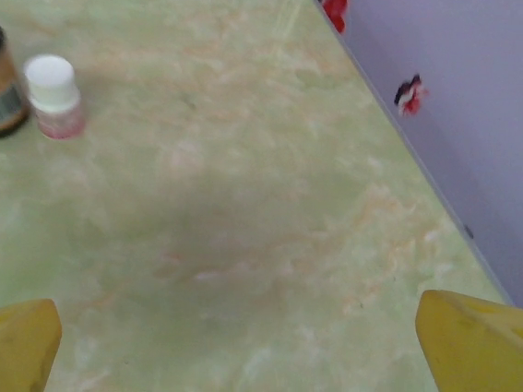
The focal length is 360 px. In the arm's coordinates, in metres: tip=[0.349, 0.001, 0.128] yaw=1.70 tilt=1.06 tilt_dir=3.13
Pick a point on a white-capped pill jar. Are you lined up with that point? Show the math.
White-capped pill jar: at (54, 94)
Going straight down, the gripper lands at: (187, 368)
Error right in the picture ≈ -0.089 m
Error up in the picture ≈ 0.133 m
Picture right, in the arm's axes = (cos(yaw), sin(yaw)) = (cos(1.70), sin(1.70)) = (-0.129, 0.992)
Picture up, in the arm's axes = (-sin(yaw), cos(yaw)) = (-0.992, -0.129)
Move = error right × picture right + error up × picture up = -0.089 × (-0.129, 0.992) + 0.133 × (-0.992, -0.129) = (-0.120, -0.105) m
New position = tip + move = (0.349, 0.001) + (-0.120, -0.105) = (0.229, -0.104) m
Length of the move = √((-0.120)² + (-0.105)²) = 0.159 m
Lined up (within 0.02 m)? 0.159 ≥ 0.02, so no
